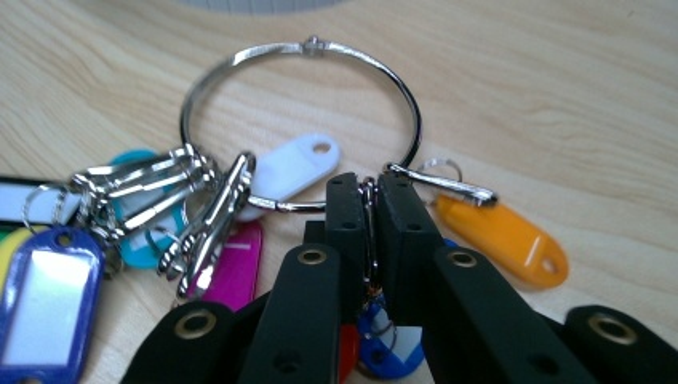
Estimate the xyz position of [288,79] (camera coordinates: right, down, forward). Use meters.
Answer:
(-0.021, -0.048, 0.149)

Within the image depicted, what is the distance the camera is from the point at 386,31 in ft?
0.547

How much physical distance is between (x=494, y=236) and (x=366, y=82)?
0.268 feet

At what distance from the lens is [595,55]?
6.66 inches

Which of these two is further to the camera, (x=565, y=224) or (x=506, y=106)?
(x=506, y=106)

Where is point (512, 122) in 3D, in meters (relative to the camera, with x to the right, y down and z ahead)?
(0.073, -0.029, 0.146)

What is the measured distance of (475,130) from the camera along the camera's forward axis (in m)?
0.143

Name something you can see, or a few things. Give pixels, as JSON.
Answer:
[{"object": "key ring", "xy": [299, 120]}]

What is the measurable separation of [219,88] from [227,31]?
35 millimetres

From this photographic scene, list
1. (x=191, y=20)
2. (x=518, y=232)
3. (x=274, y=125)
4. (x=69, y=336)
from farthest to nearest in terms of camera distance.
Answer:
(x=191, y=20)
(x=274, y=125)
(x=518, y=232)
(x=69, y=336)

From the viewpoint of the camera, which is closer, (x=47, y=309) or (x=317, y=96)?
(x=47, y=309)

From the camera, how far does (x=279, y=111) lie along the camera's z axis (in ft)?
0.461

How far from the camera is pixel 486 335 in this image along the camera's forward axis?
0.053 metres

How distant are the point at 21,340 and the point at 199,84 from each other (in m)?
0.102

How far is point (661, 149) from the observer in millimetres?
145

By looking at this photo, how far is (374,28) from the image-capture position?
0.167 meters

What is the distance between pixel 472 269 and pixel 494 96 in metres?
0.108

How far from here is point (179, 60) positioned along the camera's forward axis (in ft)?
0.491
